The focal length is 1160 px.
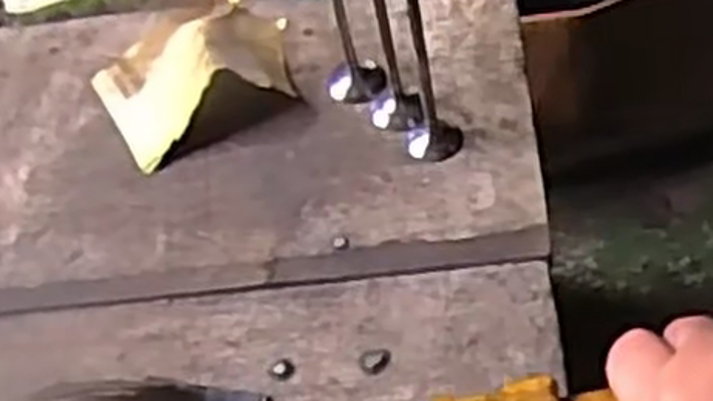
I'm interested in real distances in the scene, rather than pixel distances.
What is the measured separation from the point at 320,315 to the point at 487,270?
8.1cm

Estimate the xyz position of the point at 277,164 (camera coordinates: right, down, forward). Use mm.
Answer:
(-40, -18, 602)

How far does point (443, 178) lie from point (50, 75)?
23.4 centimetres

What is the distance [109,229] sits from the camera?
0.593 m

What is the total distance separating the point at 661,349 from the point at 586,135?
1.473 feet

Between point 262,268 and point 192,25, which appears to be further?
point 192,25

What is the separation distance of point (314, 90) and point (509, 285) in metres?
0.161

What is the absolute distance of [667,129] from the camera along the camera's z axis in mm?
900

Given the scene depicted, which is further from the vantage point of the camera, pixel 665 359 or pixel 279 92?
pixel 279 92

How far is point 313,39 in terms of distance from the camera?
650 millimetres

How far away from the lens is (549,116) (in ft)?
2.693

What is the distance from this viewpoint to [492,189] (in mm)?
575

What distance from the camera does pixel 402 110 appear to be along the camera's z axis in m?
0.605

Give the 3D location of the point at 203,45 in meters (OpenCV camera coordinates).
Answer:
(-0.080, -0.082, 0.622)

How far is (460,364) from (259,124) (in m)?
0.177

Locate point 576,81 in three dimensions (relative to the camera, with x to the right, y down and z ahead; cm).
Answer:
(15.3, -8.3, 79.9)

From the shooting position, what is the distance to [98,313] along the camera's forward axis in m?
0.564

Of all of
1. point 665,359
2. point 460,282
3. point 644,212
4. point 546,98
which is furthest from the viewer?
point 644,212

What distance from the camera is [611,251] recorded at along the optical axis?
2.917ft

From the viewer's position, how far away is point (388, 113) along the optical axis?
0.609 metres

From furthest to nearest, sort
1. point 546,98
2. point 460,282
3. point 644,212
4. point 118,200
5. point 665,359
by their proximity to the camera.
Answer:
1. point 644,212
2. point 546,98
3. point 118,200
4. point 460,282
5. point 665,359

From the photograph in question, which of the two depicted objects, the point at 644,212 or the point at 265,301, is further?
the point at 644,212

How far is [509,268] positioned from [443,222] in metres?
0.045
